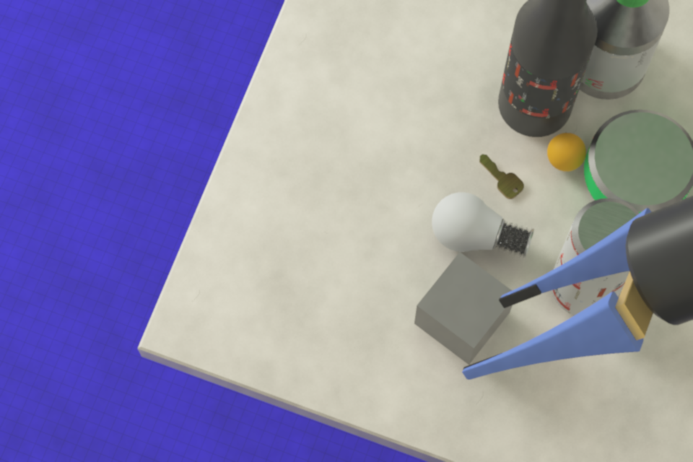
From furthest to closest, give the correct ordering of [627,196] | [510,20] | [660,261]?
[510,20], [627,196], [660,261]

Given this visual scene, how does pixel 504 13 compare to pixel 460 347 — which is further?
pixel 504 13

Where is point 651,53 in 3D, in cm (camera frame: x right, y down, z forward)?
(23.4, -13.7, 122.5)

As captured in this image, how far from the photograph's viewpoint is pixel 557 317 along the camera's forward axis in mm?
1230

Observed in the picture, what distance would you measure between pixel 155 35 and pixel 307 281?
1.077m

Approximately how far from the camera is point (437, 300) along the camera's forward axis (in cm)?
117.9

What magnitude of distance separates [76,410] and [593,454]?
1.031 meters

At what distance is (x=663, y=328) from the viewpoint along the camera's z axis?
1.227 meters

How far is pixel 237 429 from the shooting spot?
6.780 feet

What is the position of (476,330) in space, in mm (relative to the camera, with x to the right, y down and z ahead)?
(95, 73, 1172)

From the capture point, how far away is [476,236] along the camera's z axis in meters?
1.212

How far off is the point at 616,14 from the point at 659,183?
0.456 feet

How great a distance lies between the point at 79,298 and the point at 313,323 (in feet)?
3.125

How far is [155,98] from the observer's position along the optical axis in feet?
7.256

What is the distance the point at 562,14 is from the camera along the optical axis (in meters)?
1.099

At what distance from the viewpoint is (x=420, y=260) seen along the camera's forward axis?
1.244m

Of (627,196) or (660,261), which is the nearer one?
(660,261)
